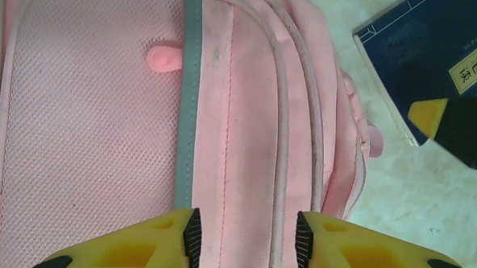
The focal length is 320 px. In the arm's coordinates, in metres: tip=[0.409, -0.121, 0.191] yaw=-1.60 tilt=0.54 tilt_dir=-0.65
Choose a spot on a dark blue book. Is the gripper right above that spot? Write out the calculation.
Dark blue book: pixel (441, 45)
Going straight down, the gripper lands at: (177, 146)
Offset right in the image: about 0.265 m
Offset up in the image: about 0.098 m
Image right, in the arm's axes = (cos(yaw), sin(yaw)) = (cos(-1.60), sin(-1.60)) = (-0.029, -1.000)
Image up, in the arm's axes = (-sin(yaw), cos(yaw)) = (1.000, -0.029)
Move = offset right * image right + offset up * image up = 0.265 * (-0.029, -1.000) + 0.098 * (1.000, -0.029) = (0.090, -0.268) m
Target = tip + move = (0.409, -0.121) + (0.090, -0.268) = (0.499, -0.389) m
Length of the move = sqrt(0.090^2 + (-0.268)^2) = 0.283 m
Lined up (within 0.02 m)? 0.283 >= 0.02, so no
